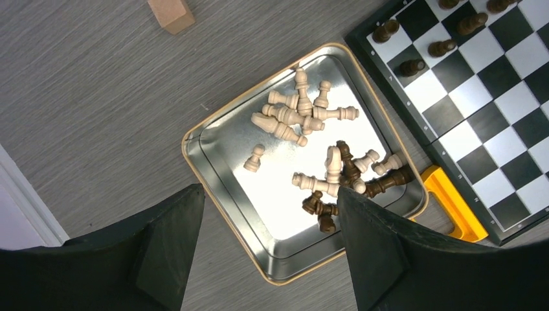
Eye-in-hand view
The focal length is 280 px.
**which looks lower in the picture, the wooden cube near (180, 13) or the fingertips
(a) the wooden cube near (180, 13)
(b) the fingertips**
b

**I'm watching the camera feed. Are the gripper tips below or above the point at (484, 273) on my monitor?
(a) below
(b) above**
b

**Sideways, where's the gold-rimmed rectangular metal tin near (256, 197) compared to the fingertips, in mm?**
17 mm left

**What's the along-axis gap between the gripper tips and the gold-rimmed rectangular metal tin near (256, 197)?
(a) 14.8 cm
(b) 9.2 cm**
b

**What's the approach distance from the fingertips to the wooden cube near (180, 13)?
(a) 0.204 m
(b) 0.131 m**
a

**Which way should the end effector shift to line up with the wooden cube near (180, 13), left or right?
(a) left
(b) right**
a

